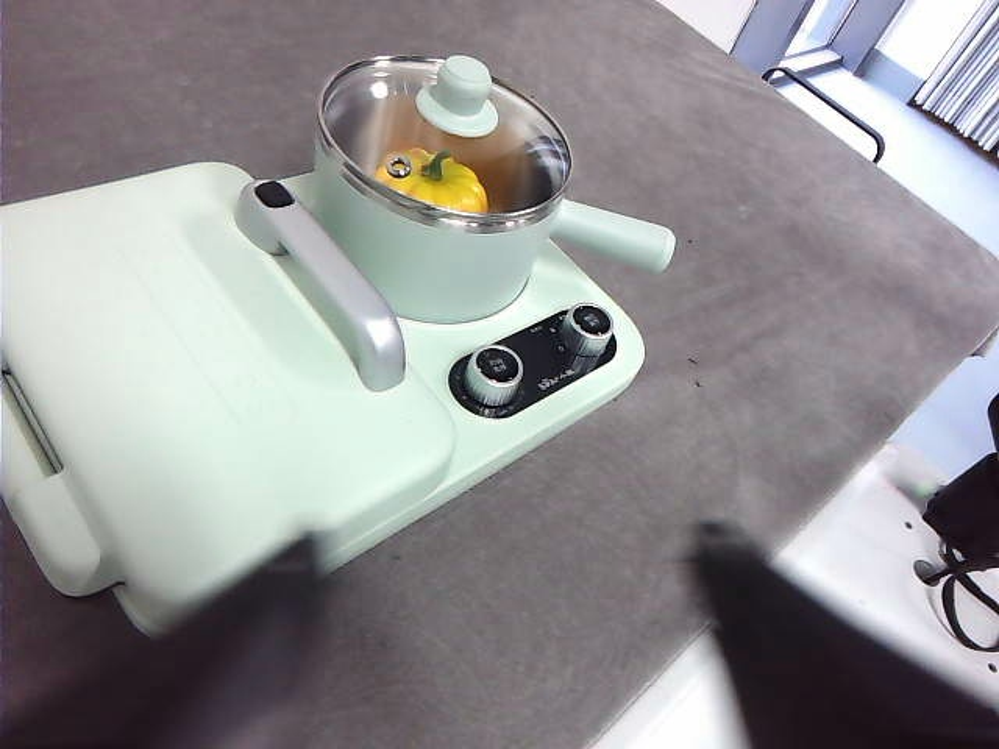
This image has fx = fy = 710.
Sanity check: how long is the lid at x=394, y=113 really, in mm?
157 millimeters.
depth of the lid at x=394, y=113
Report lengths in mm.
456 millimeters.
